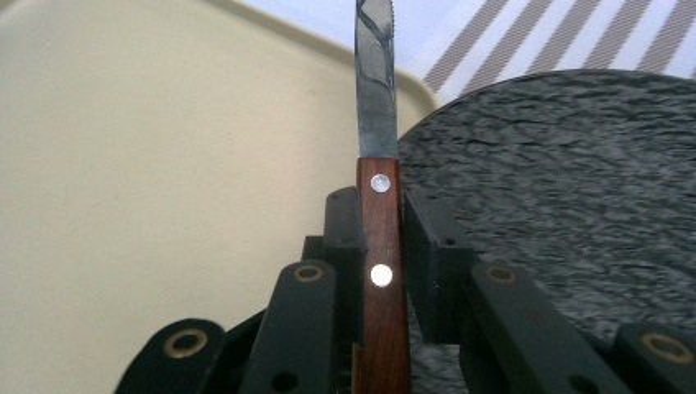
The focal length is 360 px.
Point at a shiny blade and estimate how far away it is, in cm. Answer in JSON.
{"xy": [373, 77], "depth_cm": 11.1}
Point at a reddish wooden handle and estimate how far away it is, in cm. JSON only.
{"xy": [380, 355], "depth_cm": 8.0}
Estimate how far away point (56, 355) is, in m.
0.173
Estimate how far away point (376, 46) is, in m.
0.115
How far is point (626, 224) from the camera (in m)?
0.143
